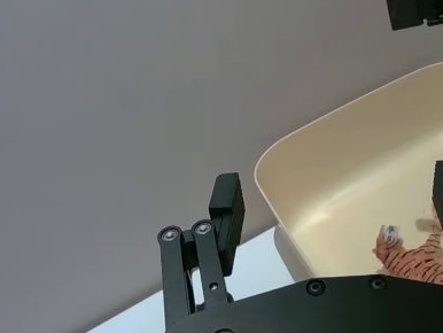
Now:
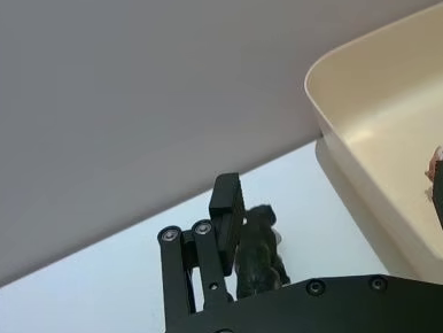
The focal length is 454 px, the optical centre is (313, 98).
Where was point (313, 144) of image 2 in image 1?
[273, 229]
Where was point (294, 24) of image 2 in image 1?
[243, 116]
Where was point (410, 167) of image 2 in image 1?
[359, 246]
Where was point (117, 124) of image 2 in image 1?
[72, 224]
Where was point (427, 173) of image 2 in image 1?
[374, 251]
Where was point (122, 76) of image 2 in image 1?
[75, 177]
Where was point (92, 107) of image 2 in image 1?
[46, 209]
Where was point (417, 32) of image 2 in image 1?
[361, 115]
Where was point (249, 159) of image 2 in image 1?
hidden
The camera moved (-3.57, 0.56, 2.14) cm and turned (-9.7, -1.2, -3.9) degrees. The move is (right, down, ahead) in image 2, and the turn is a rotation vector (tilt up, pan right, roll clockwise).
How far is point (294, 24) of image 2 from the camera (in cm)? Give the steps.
Match in image 1: (243, 116)
Lens distortion: small
Without the rotation = (243, 116) rotated by (9.7, 1.2, 3.9) degrees = (254, 34)
Disparity in x = 254 - 294 = -40 px
Pixels from centre = 254 - 313 = -59 px
Depth = (focal length * move right - pixels from centre * move ahead) / disparity = (454 * (-3.57) - (-59) * 2.14) / (-40) = (-1620.78 - (-126.26)) / (-40) = -1494.52 / (-40) = 37.4 cm
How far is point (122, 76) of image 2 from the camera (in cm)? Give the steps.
Match in image 1: (75, 177)
Lens distortion: small
Without the rotation = (75, 177) rotated by (9.7, 1.2, 3.9) degrees = (88, 83)
Disparity in x = 88 - 122 = -34 px
Pixels from centre = 88 - 313 = -225 px
Depth = (focal length * move right - pixels from centre * move ahead) / disparity = (454 * (-3.57) - (-225) * 2.14) / (-34) = (-1620.78 - (-481.5)) / (-34) = -1139.28 / (-34) = 33.5 cm
